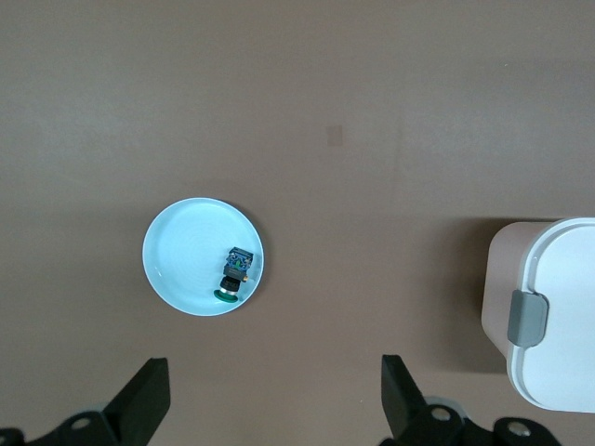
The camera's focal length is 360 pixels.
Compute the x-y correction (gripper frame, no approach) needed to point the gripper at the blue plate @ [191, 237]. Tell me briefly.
Translate 15.9 cm to the left and 1.2 cm up.
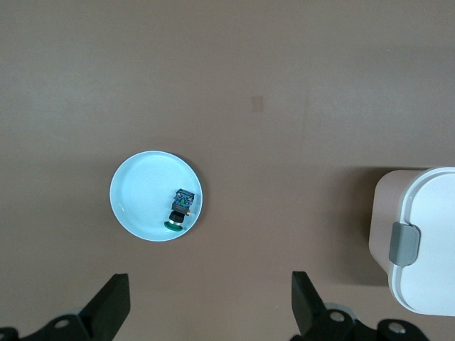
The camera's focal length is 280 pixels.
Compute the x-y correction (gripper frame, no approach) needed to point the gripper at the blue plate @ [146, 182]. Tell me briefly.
Translate 15.9 cm to the left and 0.9 cm up.
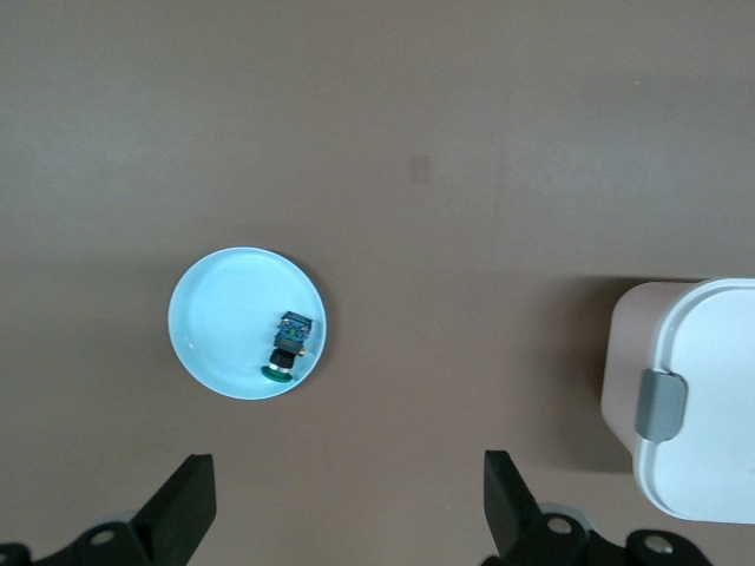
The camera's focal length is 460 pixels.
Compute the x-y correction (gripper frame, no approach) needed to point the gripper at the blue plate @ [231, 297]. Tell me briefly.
Translate 16.9 cm to the left and 1.7 cm up.
